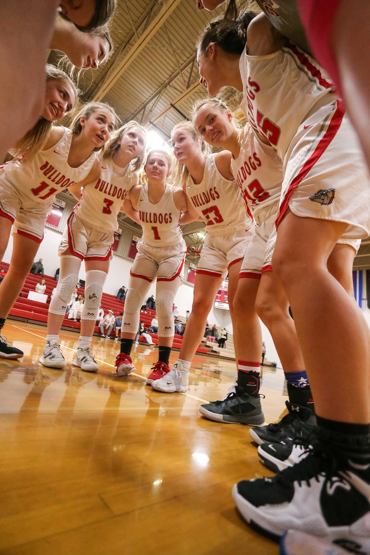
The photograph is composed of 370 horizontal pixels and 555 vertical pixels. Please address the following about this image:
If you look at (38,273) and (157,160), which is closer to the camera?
(157,160)

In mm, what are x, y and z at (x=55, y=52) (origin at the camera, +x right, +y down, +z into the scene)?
(-3119, -5421, 6508)

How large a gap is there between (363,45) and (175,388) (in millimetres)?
1645

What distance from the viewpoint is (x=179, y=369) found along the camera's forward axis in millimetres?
1685

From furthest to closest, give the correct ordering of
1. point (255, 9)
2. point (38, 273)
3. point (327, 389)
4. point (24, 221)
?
1. point (38, 273)
2. point (24, 221)
3. point (255, 9)
4. point (327, 389)

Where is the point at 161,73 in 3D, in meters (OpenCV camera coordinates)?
(-0.60, -5.25, 6.93)

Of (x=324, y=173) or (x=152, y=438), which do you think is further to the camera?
(x=152, y=438)

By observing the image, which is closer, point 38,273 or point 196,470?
point 196,470

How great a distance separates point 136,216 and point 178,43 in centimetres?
615

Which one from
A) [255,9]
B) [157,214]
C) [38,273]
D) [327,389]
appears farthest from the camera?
[38,273]

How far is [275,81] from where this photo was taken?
83 centimetres

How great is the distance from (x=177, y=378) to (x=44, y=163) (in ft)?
5.12

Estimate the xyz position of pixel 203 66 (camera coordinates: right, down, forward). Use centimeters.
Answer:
(8, -94, 120)

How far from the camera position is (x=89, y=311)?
197cm

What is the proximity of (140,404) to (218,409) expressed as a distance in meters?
0.33

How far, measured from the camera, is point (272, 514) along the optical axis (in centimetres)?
45

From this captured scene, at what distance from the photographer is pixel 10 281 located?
1.70 m

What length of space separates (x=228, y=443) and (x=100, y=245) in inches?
64.4

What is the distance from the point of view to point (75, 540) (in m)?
0.35

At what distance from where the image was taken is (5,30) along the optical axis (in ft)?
0.92

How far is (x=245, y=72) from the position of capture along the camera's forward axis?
2.99ft

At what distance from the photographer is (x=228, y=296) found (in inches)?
63.6

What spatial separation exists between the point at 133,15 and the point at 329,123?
727 centimetres
